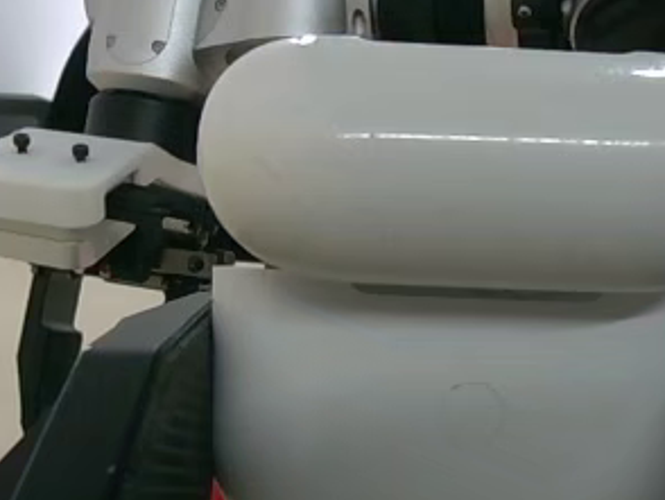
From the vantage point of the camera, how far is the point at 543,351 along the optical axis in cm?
8.3

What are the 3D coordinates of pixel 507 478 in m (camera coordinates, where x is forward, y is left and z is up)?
(0.084, -0.017, -0.022)

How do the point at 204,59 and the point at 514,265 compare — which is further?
the point at 204,59

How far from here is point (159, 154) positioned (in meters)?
0.278

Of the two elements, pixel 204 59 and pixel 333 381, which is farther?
pixel 204 59

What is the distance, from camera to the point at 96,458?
6.7cm

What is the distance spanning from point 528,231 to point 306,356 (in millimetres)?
24

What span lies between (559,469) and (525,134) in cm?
3.2

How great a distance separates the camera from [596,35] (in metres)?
0.279

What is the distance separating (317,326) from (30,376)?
0.240 m

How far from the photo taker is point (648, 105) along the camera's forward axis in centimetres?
8.0

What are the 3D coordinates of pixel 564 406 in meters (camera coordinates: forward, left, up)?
(0.083, -0.022, -0.015)

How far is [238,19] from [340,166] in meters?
0.230

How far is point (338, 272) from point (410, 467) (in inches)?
0.79

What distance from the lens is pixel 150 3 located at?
297mm

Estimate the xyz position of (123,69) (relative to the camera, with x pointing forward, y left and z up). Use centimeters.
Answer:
(29.1, 6.7, 5.8)

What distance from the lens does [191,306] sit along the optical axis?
0.305ft

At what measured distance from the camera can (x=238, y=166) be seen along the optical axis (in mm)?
82

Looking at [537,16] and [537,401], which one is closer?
[537,401]

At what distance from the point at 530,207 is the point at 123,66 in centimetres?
23.6

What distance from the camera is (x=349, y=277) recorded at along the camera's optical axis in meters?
0.084
